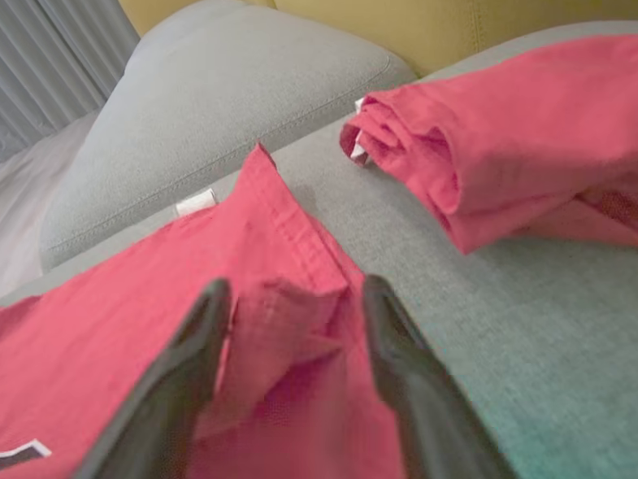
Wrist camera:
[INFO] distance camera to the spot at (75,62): 119.8 in.
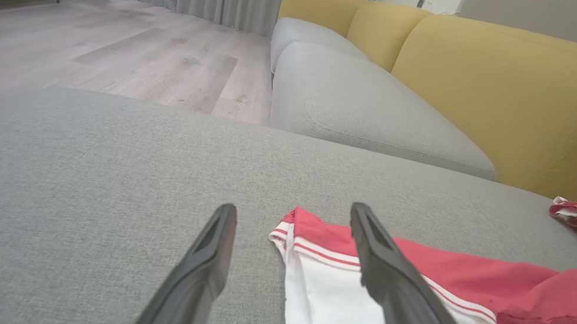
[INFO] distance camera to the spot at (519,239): 13.7 in.
